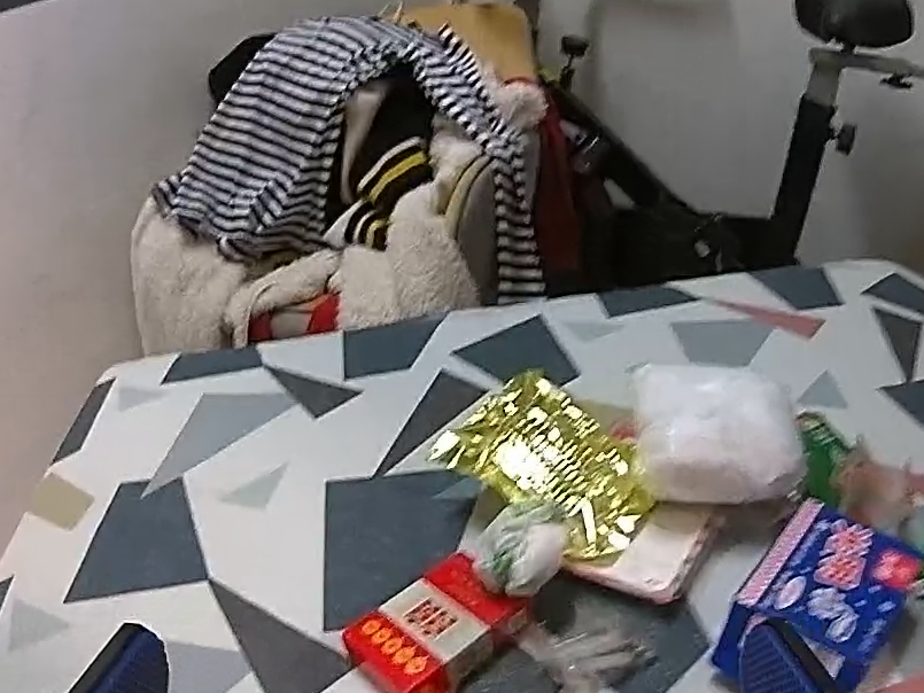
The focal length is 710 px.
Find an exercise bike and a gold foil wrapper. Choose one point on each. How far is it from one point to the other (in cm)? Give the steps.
Exercise bike: pixel (639, 236), depth ≈ 123.5 cm
Gold foil wrapper: pixel (525, 438), depth ≈ 44.4 cm
Offset in the image plane ≈ 46.5 cm
Depth offset = 123.5 − 44.4 = 79.1 cm
Total distance = √(offset in the image plane² + depth offset²) = √(46.5² + 79.1²) = 91.8 cm
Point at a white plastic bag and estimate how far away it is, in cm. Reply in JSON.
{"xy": [716, 433], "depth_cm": 38.6}
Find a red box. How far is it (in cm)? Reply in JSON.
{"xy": [442, 624], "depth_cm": 35.5}
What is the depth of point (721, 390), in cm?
40.9
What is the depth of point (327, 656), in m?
0.376
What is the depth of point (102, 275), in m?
1.093
